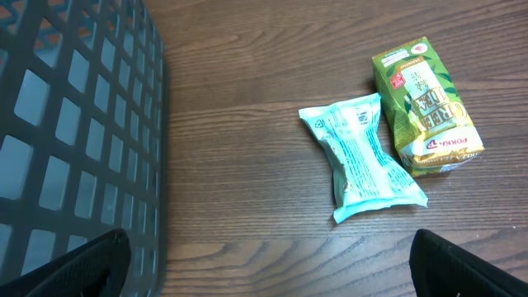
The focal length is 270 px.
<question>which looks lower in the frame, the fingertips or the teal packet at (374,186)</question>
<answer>the fingertips</answer>
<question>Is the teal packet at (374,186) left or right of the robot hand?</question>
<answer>right</answer>
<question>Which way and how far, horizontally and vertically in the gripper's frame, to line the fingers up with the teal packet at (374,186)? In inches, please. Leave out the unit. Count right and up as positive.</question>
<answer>3.9, -2.4</answer>
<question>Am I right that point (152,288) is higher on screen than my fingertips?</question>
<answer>no</answer>
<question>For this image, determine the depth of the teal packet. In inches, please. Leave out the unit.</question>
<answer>9.3</answer>
